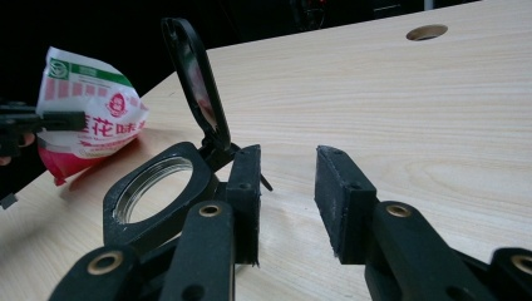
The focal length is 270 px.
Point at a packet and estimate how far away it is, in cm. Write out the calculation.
Location: (83, 85)
Edge pixels: (46, 57), (108, 156)
Apparent size = √((108 − 46)² + (156 − 57)²) = 117 px
Real size ≈ 14.0 cm
Depth = focal length × real size / apparent size = 270 × 14.0 / 117 = 32.3 cm
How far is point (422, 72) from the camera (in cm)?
31.0
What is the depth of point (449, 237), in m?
0.17
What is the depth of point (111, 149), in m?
0.37
